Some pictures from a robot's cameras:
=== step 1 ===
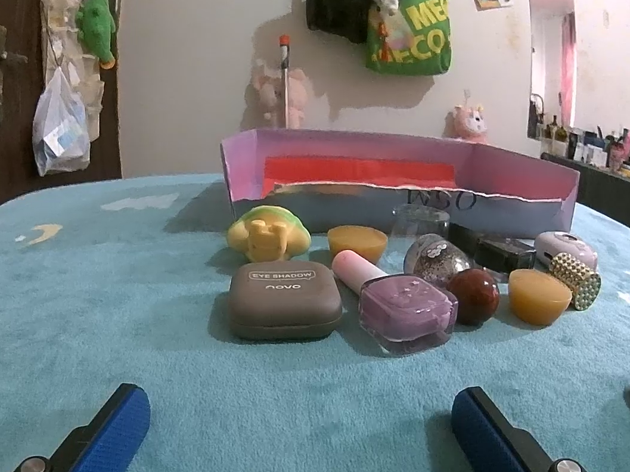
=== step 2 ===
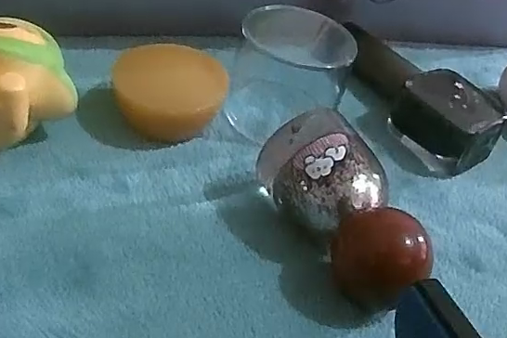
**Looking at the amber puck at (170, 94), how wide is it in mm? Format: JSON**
{"value_mm": 36}

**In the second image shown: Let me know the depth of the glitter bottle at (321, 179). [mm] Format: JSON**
{"value_mm": 143}

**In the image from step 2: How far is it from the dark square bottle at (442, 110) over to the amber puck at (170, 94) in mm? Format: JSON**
{"value_mm": 92}

